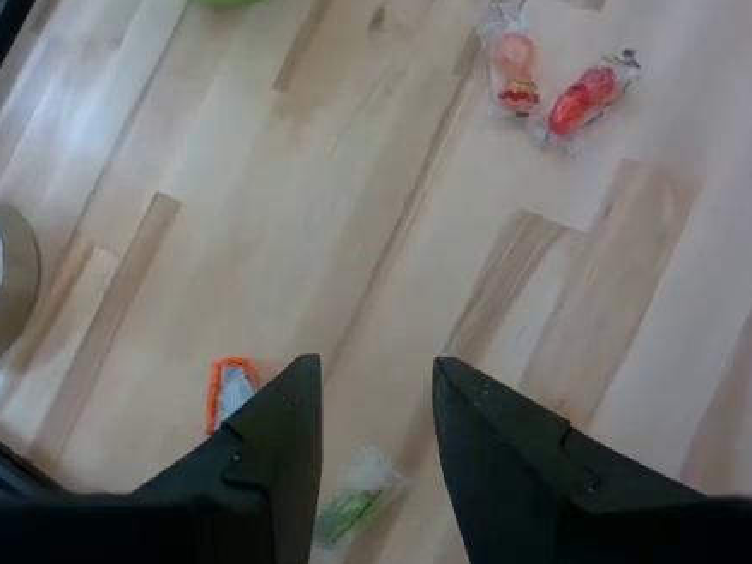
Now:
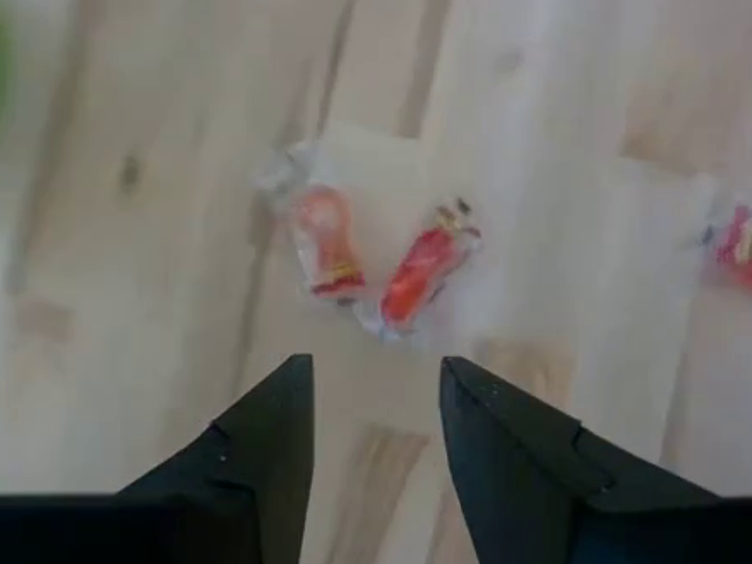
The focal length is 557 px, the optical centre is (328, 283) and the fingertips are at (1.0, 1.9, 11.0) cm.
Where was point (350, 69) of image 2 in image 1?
out of view
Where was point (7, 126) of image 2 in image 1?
out of view
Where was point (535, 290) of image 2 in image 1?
[678, 126]
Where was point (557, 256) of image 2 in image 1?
[702, 102]
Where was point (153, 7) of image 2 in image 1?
out of view
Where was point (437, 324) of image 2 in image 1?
[591, 142]
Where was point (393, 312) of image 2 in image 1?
[557, 125]
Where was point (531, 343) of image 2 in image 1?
[667, 168]
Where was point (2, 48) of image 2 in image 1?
out of view
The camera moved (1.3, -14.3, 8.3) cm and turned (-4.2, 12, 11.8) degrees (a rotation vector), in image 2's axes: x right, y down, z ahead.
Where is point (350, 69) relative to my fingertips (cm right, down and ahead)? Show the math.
Match in image 1: out of view, so can't triangulate
Estimated depth ≈ 25.3 cm
Right of the camera = (x - centre x) × depth / focal length = (350 - 328) × 25.3 / 557 = 1.0 cm
Down from the camera = (y - centre y) × depth / focal length = (69 - 283) × 25.3 / 557 = -9.7 cm
From the fingertips = (right, down, depth) - fingertips = (1.0, -9.7, 25.3) - (1.0, 1.9, 11.0) = (0.0, -11.6, 14.3) cm
Is that point where the fingertips would close? no
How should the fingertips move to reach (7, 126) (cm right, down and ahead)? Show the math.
Match in image 1: out of view, so can't triangulate
Estimated depth ≈ 26.3 cm
Right of the camera ≈ -15.3 cm
Down from the camera ≈ -7.5 cm
From the fingertips = (right, down, depth) - fingertips = (-15.3, -7.5, 26.3) - (1.0, 1.9, 11.0) = (-16.3, -9.4, 15.3) cm
Is that point where the fingertips would close? no
